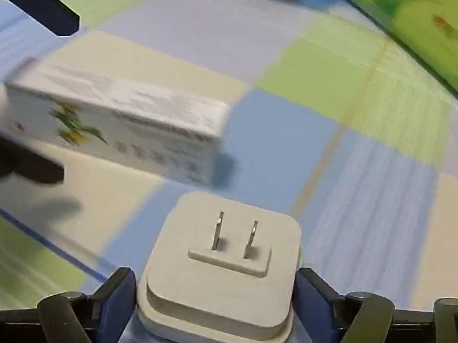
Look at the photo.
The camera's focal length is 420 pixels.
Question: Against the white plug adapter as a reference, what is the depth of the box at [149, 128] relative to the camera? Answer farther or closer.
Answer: Farther

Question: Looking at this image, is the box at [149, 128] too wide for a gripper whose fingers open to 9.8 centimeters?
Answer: No

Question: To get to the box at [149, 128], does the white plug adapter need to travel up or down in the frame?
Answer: Up

